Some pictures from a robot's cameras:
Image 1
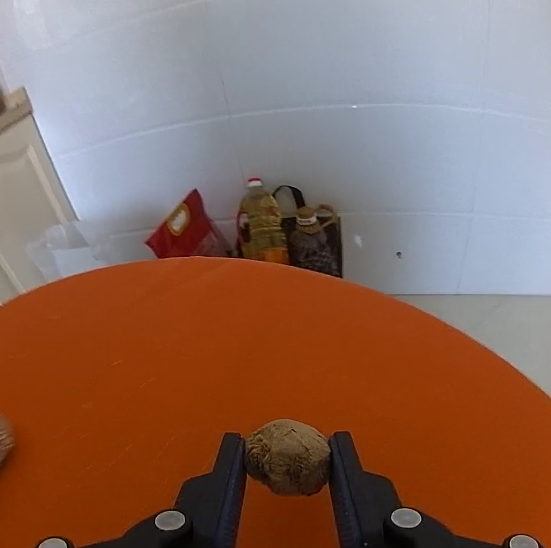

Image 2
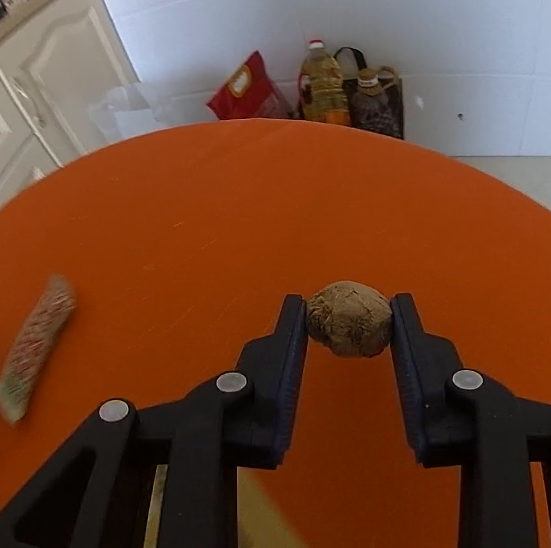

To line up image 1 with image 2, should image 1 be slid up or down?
up
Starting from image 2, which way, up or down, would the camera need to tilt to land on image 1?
up
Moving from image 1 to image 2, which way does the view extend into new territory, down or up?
down
